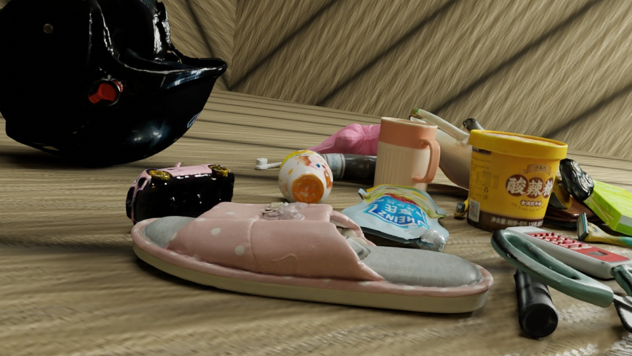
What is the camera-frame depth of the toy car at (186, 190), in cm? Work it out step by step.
Opposite edges: (126, 196), (233, 185)
Physical size parallel to the image plane: about 10.0 cm
Apparent size = sqrt((233 - 126)^2 + (196 - 185)^2) = 108 px
Focal length: about 600 px
Distance = focal length * physical size / apparent size = 600 * 10.0 / 108 = 55.6 cm
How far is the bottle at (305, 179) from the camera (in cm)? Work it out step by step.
Opposite edges: (278, 176), (333, 176)
Physical size parallel to the image plane: about 6.3 cm
Apparent size = 333 - 278 = 55 px
Distance = focal length * physical size / apparent size = 600 * 6.3 / 55 = 68.7 cm
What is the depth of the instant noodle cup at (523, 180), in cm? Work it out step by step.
Opposite edges: (495, 130), (495, 230)
Physical size parallel to the image plane: about 12.4 cm
Apparent size = 230 - 130 = 100 px
Distance = focal length * physical size / apparent size = 600 * 12.4 / 100 = 74.4 cm
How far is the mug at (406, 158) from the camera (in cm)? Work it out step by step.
Opposite edges: (410, 120), (403, 186)
Physical size parallel to the image plane: about 9.5 cm
Apparent size = sqrt((410 - 403)^2 + (186 - 120)^2) = 66 px
Distance = focal length * physical size / apparent size = 600 * 9.5 / 66 = 86.4 cm
